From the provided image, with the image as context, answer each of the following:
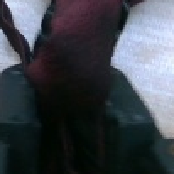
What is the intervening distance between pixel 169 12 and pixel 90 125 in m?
0.06

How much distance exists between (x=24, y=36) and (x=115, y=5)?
0.04 metres

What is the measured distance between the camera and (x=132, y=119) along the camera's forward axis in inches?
3.08

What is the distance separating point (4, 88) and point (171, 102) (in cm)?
5.7

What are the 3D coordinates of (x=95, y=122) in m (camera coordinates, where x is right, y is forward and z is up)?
(0.002, 0.085, -0.008)

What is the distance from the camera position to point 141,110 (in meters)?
0.08

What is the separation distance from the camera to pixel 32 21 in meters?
0.12

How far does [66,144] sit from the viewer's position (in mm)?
85

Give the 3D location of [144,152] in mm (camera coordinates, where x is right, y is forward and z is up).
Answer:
(11, 78, -13)

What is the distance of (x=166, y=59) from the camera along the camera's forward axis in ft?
0.40

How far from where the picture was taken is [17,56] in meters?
0.12

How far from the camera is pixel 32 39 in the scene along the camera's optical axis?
0.12 metres

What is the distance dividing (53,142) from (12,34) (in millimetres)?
43

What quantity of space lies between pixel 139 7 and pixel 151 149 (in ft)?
0.19

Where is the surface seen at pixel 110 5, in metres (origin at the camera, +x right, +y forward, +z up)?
(0.005, 0.083, 0.018)

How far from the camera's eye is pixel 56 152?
87 millimetres

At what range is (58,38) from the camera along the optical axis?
0.270 ft
